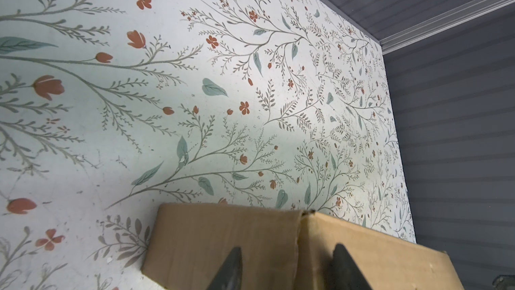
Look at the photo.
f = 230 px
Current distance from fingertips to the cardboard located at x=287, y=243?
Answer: 6mm
